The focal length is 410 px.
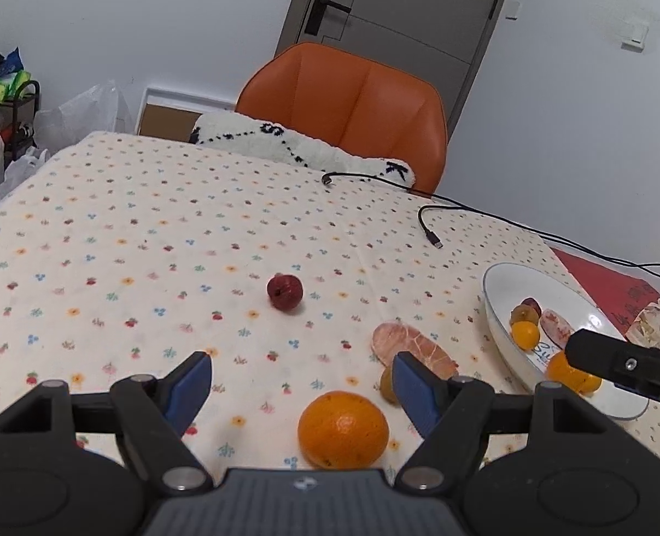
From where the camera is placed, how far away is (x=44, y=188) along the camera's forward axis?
29.4 centimetres

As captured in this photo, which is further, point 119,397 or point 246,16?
point 246,16

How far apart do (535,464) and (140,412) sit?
8.1cm

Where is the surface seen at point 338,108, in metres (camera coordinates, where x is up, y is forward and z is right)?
(0.362, 0.876, 0.022)

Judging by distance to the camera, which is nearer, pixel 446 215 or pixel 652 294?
pixel 446 215

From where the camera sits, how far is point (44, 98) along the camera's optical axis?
1.321 meters

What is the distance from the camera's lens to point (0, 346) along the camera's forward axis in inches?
6.49

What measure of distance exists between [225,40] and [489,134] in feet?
3.692

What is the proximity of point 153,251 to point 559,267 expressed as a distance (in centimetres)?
55.5

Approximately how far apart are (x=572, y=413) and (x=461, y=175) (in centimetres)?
171.5

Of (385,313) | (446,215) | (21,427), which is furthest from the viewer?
(446,215)

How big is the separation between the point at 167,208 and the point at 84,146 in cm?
16.4

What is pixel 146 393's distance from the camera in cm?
9.1

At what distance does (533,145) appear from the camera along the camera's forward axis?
126.0cm

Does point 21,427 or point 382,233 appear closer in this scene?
point 21,427

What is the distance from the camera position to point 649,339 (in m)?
0.416

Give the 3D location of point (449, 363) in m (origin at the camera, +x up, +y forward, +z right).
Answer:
(-0.064, 0.261, 0.081)

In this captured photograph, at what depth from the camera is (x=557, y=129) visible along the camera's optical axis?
1.153m

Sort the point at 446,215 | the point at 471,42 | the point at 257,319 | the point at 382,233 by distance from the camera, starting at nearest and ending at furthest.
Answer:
1. the point at 257,319
2. the point at 382,233
3. the point at 446,215
4. the point at 471,42

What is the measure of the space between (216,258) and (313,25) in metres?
1.460

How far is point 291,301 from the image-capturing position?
0.274 meters

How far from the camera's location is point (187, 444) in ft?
0.565

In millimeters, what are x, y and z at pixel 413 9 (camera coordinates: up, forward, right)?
(1072, 1422, 364)
